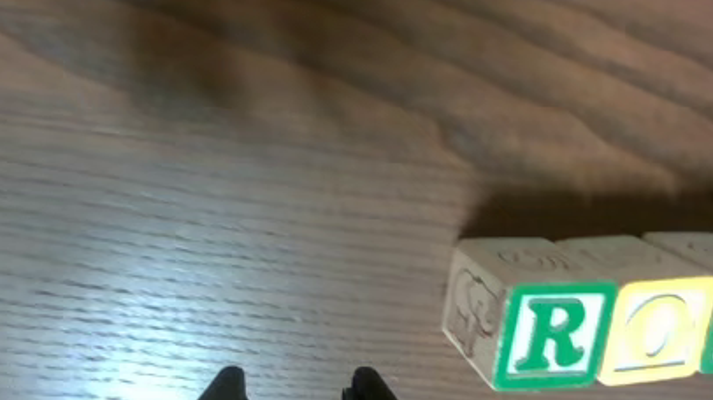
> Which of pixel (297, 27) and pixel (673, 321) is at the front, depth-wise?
pixel (297, 27)
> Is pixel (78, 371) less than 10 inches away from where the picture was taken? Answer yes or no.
yes
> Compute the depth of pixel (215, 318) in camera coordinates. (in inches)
6.0
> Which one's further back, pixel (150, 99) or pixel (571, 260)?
pixel (571, 260)
